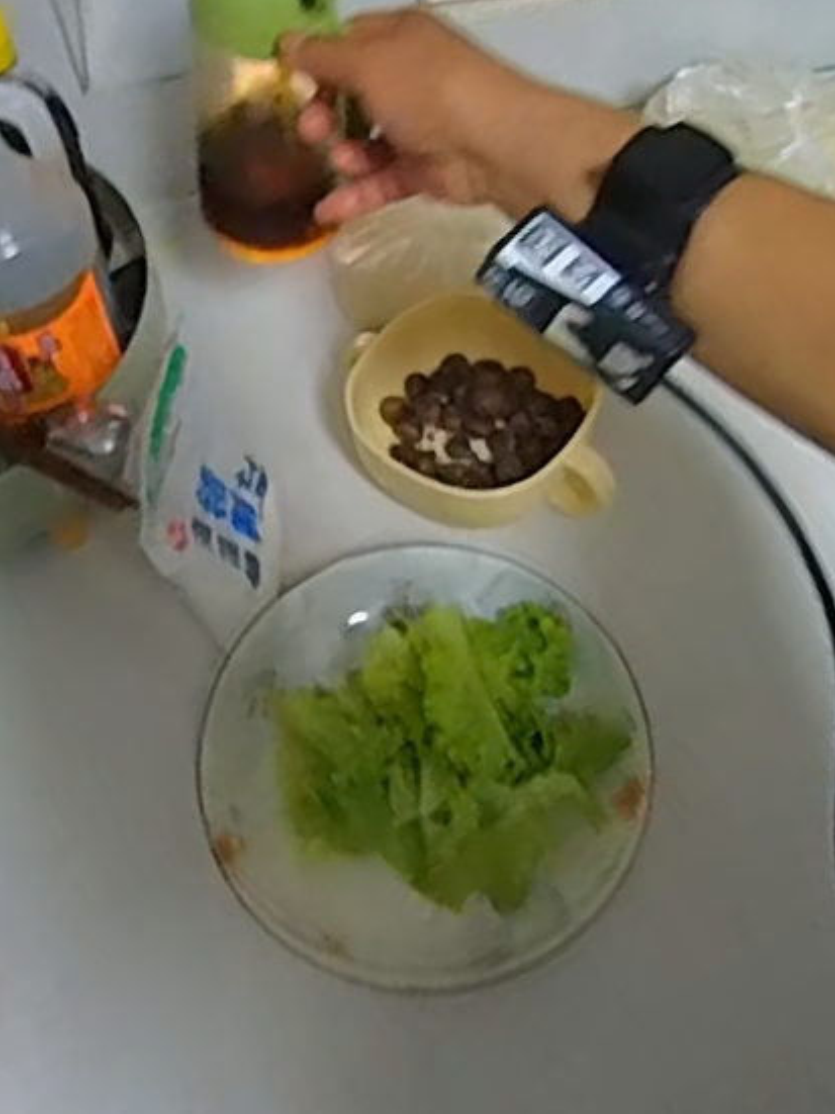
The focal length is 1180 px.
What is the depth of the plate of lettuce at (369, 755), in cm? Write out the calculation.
Edge pixels: (194, 769), (654, 769)
Real size ~ 20.6 cm
Size in the image = 654 - 194 = 460 px
Distance = focal length * real size / size in the image = 1180 * 20.6 / 460 = 52.8 cm
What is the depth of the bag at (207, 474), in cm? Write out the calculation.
Edge pixels: (165, 356), (274, 596)
Real size ~ 12.8 cm
Size in the image = sqrt((274 - 165)**2 + (596 - 356)**2) = 264 px
Distance = focal length * real size / size in the image = 1180 * 12.8 / 264 = 57.2 cm
